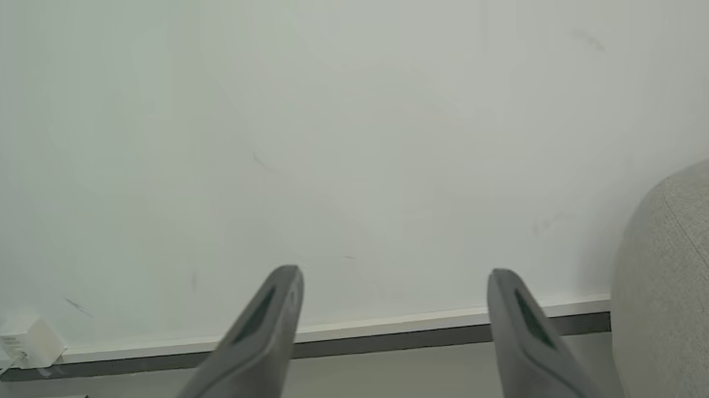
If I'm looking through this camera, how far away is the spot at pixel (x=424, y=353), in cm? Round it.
76 cm
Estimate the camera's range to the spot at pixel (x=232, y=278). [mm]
783 mm
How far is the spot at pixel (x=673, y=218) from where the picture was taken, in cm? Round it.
37 cm
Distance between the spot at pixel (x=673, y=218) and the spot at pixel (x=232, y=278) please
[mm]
632 mm
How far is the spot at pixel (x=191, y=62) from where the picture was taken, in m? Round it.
0.62 m
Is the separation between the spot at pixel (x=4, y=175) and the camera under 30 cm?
No
